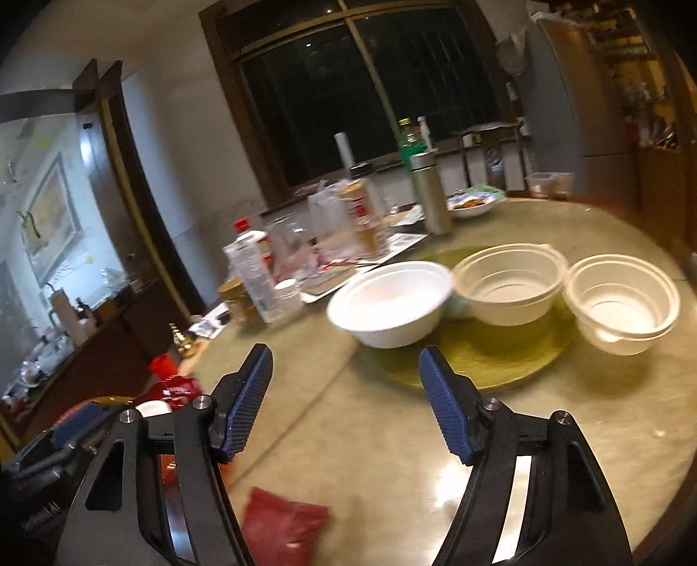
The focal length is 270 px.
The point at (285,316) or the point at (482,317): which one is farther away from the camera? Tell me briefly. The point at (285,316), by depth.
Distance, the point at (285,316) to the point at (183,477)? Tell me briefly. Looks like 49.2cm.
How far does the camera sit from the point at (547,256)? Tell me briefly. It's roughly 26.5cm from the lens.
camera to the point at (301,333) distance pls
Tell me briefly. Maybe 45.6cm.
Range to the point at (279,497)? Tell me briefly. That's 18.0cm.
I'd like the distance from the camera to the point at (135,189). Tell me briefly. That's 126.2cm.
